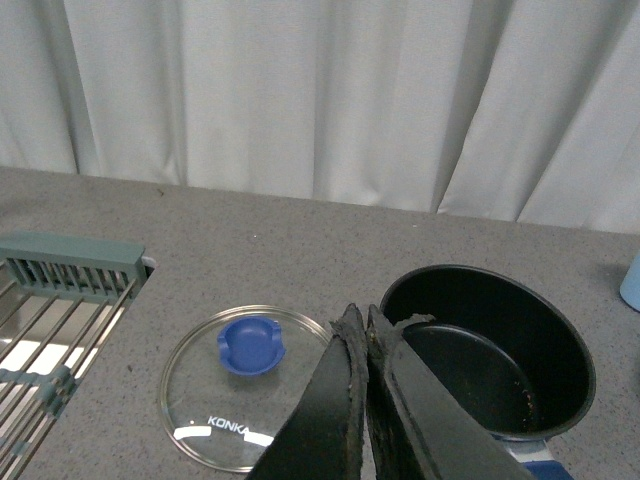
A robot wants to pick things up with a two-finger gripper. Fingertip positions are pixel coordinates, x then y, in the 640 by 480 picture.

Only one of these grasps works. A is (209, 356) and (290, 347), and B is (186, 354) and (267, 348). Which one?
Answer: A

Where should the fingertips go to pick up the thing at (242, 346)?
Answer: [[207, 370], [294, 360]]

